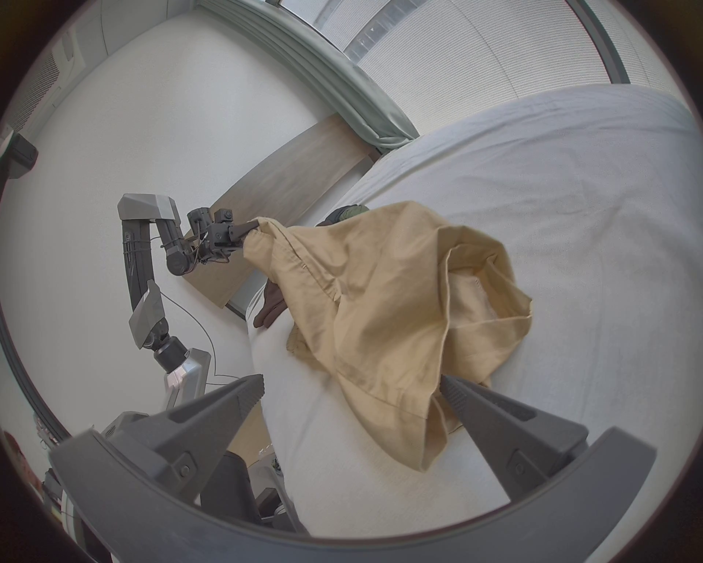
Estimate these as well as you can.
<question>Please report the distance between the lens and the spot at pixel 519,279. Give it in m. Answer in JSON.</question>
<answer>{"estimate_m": 0.153}</answer>
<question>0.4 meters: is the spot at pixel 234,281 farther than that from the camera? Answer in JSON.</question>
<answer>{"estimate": true}</answer>
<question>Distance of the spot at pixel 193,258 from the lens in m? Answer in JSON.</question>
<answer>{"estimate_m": 0.350}</answer>
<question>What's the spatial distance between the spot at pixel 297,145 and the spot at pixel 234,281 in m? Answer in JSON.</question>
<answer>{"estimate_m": 0.886}</answer>
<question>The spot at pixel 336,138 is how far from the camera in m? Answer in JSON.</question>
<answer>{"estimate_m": 1.105}</answer>
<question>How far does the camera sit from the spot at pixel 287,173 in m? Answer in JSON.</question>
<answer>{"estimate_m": 0.981}</answer>
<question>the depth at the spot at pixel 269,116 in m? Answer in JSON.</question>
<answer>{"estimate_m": 0.923}</answer>
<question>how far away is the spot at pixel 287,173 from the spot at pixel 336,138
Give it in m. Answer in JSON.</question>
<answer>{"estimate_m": 0.456}</answer>
